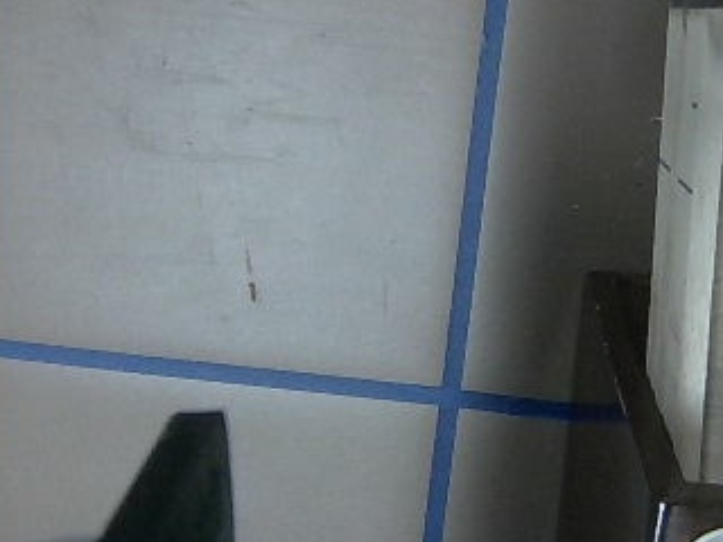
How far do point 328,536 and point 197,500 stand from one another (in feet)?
1.447

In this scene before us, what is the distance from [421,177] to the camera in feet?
1.636

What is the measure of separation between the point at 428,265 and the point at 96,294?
0.163m

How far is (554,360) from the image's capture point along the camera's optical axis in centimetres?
51.9

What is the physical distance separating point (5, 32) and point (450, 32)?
207 millimetres

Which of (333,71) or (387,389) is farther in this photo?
(387,389)

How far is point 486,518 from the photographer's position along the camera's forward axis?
54.9 centimetres

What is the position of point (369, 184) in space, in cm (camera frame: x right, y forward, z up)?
(0.4, 50.3, 4.1)

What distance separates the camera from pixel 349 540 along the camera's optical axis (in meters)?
0.562

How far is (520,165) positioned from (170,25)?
0.175 meters

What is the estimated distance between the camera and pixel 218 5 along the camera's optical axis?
19.09 inches

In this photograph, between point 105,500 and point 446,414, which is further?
point 105,500

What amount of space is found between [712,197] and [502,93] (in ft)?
0.572

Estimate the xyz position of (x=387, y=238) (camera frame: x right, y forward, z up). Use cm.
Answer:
(1.3, 51.0, 1.6)

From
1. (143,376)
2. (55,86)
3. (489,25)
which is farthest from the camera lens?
(143,376)

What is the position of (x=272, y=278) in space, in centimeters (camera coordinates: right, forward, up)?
(-4.3, 52.3, -0.3)

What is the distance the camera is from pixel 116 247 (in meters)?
0.527

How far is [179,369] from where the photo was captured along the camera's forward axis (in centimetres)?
54.3

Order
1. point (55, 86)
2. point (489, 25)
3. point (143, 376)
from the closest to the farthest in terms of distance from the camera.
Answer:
point (489, 25) < point (55, 86) < point (143, 376)

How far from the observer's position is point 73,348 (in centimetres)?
54.7

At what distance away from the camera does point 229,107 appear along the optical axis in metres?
0.499

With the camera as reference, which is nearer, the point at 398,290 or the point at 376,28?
the point at 376,28
